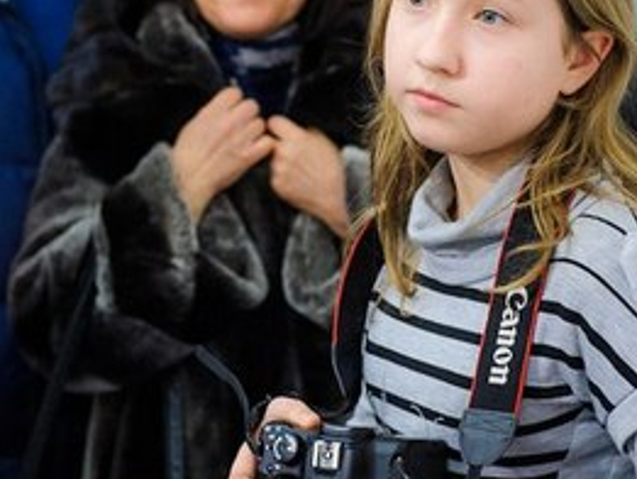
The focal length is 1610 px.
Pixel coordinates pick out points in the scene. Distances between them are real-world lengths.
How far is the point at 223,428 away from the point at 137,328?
196mm

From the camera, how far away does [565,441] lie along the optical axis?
4.90 feet

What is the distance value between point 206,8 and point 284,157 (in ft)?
0.81

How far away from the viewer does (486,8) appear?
1.47m

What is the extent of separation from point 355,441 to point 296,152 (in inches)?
36.5

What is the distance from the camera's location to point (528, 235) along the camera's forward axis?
148 cm

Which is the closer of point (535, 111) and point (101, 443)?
point (535, 111)

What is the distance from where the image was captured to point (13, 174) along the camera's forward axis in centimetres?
256

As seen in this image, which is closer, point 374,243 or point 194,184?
point 374,243

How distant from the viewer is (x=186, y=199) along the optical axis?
234 centimetres

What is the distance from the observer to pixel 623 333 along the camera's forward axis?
1408mm

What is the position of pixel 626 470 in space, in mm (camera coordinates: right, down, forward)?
(285, 214, 1506)

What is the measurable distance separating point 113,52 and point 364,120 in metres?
0.39

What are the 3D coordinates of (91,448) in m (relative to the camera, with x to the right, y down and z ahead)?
(-0.34, 0.31, 2.41)

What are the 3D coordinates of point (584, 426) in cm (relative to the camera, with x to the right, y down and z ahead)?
(24, 17, 149)

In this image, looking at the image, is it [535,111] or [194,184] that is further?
[194,184]

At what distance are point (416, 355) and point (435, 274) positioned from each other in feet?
0.27

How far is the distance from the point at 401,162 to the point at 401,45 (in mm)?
208

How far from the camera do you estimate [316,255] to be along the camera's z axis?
2357mm

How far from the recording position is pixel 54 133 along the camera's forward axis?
256 cm

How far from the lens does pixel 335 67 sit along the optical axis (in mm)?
2356
